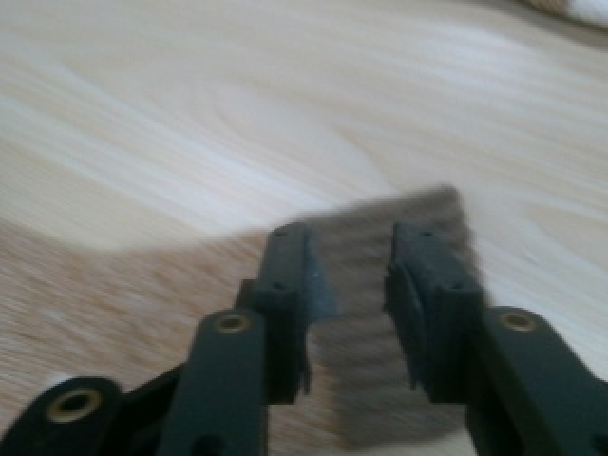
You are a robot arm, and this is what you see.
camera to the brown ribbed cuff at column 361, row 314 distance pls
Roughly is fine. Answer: 6 in
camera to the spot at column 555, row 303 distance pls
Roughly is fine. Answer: 6 in
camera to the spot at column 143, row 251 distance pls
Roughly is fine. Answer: 7 in
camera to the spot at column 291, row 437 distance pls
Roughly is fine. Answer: 6 in
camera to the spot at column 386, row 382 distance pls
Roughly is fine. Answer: 6 in
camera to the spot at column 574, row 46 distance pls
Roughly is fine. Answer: 7 in
